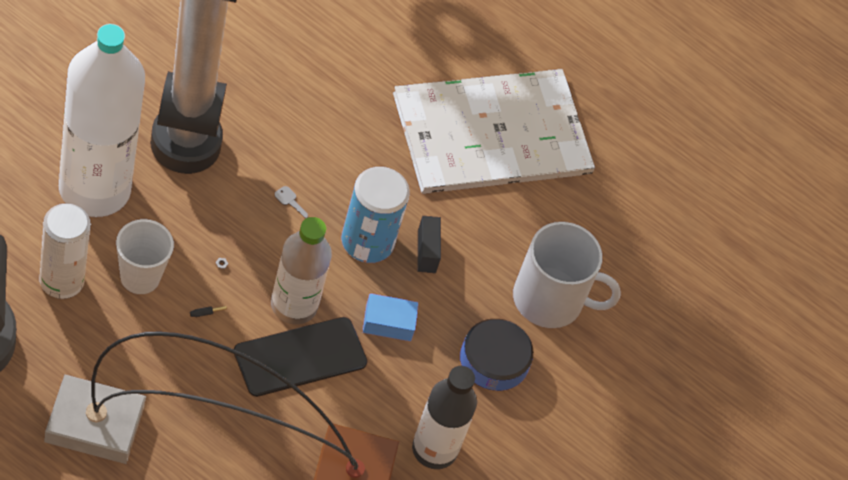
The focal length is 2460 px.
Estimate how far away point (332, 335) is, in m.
2.95
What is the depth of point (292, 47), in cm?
317.4
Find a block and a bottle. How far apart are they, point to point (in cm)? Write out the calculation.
Block: pixel (429, 244), depth: about 300.6 cm
Bottle: pixel (446, 419), depth: about 278.1 cm
Offset across the image: about 19.9 cm
Depth offset = 300.6 - 278.1 = 22.5 cm
Straight-line distance = sqrt(offset across the image^2 + depth offset^2) = sqrt(19.9^2 + 22.5^2) = 30.0 cm
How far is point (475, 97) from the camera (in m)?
3.16
